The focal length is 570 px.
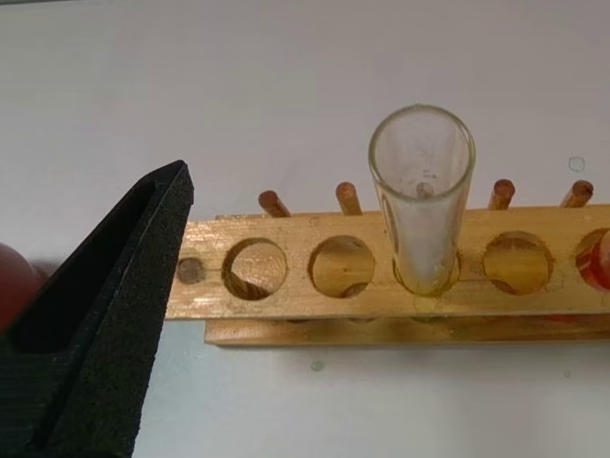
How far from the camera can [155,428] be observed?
0.934ft

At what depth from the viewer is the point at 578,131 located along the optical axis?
29.0 cm

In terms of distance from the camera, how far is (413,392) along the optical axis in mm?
265

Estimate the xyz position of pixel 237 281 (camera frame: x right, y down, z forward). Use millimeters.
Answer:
(-24, 19, 212)

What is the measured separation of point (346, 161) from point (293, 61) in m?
0.076

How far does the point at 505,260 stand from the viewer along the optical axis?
196mm

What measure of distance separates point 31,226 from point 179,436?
0.147 m

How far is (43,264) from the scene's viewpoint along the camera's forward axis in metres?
0.325

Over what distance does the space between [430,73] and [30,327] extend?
0.278m

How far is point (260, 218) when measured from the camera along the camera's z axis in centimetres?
21.1

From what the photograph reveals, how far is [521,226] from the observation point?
0.194m

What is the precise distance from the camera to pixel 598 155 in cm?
28.3

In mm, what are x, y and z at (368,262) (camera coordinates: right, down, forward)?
(23, 12, 203)

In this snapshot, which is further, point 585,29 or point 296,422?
point 585,29

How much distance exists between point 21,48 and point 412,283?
0.327m

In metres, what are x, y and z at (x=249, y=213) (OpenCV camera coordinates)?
(-0.029, -0.009, 0.312)

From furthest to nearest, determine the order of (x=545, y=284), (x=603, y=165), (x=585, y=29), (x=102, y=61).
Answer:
(x=102, y=61), (x=585, y=29), (x=603, y=165), (x=545, y=284)

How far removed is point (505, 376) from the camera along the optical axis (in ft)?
0.849

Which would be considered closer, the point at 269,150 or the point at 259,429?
the point at 259,429

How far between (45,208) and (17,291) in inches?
3.08

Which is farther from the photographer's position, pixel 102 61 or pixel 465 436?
pixel 102 61

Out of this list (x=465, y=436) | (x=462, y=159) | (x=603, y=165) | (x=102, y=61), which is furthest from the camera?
(x=102, y=61)

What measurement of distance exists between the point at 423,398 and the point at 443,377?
0.53 inches
